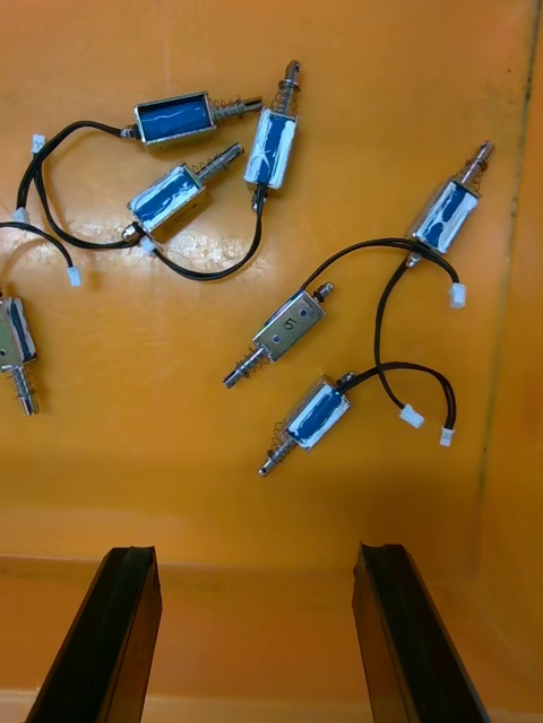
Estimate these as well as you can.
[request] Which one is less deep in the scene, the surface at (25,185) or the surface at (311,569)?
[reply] The surface at (25,185)
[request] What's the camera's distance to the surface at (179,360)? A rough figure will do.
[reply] Approx. 20 cm
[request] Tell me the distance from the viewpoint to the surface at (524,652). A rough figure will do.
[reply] Approx. 17 cm
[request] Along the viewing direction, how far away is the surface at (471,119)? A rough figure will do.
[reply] Approx. 19 cm
